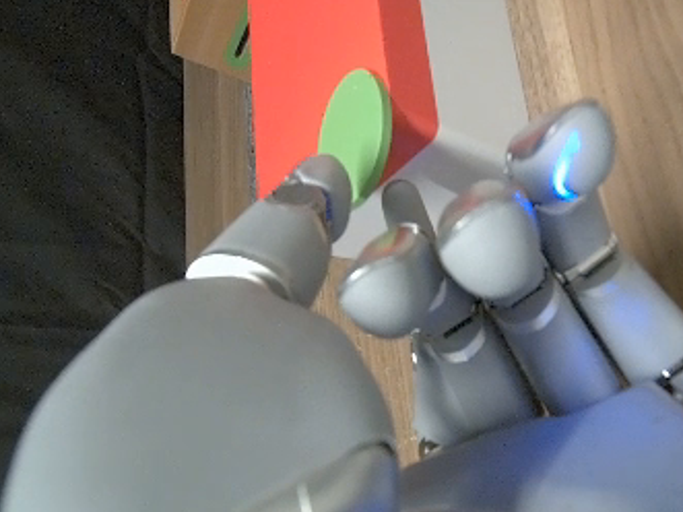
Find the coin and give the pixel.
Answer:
(353, 124)

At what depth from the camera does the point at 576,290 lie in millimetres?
84

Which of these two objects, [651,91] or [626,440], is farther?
[651,91]

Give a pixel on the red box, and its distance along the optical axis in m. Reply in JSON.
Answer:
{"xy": [327, 36], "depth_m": 0.199}

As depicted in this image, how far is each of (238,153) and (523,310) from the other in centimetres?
51.8

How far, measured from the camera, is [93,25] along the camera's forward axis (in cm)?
81.0

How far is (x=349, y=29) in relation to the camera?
183mm

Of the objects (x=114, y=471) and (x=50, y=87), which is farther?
(x=50, y=87)

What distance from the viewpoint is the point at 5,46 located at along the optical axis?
746 mm

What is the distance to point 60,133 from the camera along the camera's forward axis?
0.737m

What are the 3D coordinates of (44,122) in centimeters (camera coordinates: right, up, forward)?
(-37.2, 15.4, 73.4)

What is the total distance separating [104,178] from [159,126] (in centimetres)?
11.3

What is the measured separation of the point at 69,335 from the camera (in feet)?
2.167

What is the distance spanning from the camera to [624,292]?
0.079 meters

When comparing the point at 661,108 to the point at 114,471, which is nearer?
the point at 114,471

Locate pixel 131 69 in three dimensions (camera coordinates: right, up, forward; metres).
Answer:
(-0.296, 0.250, 0.811)

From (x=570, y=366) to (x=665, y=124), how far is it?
0.116m

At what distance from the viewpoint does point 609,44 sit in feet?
0.561

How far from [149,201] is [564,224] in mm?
744
